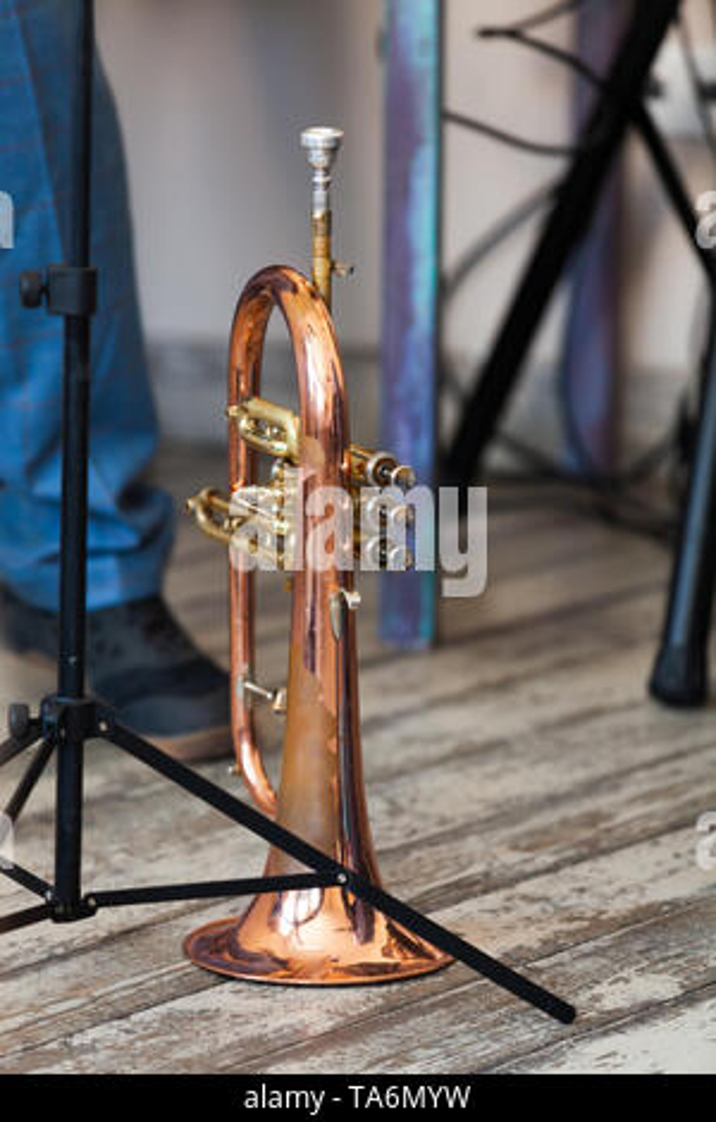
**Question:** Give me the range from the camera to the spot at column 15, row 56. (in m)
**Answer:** In this image, the depth of the spot at column 15, row 56 is roughly 1.952 m.

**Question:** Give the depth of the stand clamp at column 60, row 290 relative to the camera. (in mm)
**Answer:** In this image, the depth of the stand clamp at column 60, row 290 is roughly 1515 mm.

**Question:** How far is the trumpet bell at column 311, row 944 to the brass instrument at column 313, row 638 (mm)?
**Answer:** A string stretched from the trumpet bell at column 311, row 944 to the brass instrument at column 313, row 638 would measure 184 mm.

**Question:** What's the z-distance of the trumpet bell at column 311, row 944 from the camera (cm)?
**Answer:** In camera coordinates, the trumpet bell at column 311, row 944 has a depth of 166.2 cm.

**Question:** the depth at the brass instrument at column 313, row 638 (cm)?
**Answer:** From the lens, the brass instrument at column 313, row 638 is about 163.9 cm away.

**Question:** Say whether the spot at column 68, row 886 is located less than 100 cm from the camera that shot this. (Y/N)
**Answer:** N

